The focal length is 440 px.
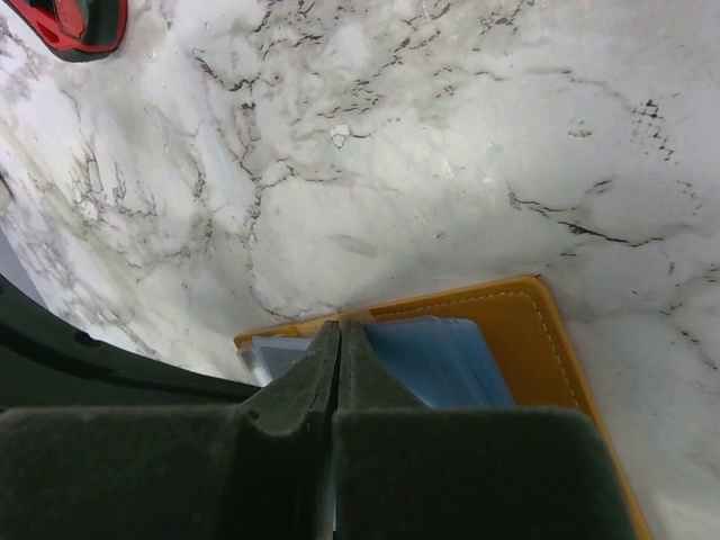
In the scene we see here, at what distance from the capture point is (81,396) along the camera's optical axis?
0.13 metres

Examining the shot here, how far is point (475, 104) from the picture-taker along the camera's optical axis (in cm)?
9.2

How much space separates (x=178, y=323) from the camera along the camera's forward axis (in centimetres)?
27.0

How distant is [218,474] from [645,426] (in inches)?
4.10

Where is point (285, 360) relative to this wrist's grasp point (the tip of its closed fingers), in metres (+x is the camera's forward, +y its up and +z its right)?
(0.042, -0.018, -0.028)

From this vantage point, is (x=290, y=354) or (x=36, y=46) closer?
(x=290, y=354)

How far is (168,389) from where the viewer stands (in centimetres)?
14.9

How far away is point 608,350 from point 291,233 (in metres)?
0.10

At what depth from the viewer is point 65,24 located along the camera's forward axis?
6.03 inches

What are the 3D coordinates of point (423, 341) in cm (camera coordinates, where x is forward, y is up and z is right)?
(12.9, -2.0, 1.8)

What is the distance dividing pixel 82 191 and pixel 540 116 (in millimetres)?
281

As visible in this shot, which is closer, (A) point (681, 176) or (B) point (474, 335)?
(A) point (681, 176)

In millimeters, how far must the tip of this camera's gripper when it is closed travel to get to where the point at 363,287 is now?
18

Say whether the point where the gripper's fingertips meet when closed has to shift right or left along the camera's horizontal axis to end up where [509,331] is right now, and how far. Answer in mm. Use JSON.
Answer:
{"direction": "right", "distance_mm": 43}

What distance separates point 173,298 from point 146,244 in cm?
3.4

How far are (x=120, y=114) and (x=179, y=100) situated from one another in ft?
0.17

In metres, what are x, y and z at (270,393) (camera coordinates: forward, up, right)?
(0.086, -0.023, -0.018)

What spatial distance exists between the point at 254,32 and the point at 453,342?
0.10m

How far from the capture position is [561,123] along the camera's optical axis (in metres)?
0.08

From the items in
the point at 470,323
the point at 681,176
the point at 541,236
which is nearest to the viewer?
the point at 681,176

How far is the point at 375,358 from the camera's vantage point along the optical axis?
0.11 m

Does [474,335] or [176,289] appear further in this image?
[176,289]

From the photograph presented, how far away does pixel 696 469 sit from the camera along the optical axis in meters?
0.10

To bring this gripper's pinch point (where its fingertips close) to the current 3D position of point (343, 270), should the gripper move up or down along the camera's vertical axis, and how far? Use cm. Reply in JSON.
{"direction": "up", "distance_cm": 2.0}

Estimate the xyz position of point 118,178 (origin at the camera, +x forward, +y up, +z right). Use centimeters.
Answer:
(22.7, 4.9, -12.7)

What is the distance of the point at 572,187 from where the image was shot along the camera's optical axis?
87 millimetres

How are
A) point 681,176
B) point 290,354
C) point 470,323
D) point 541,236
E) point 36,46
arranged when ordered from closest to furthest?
point 681,176, point 541,236, point 470,323, point 290,354, point 36,46
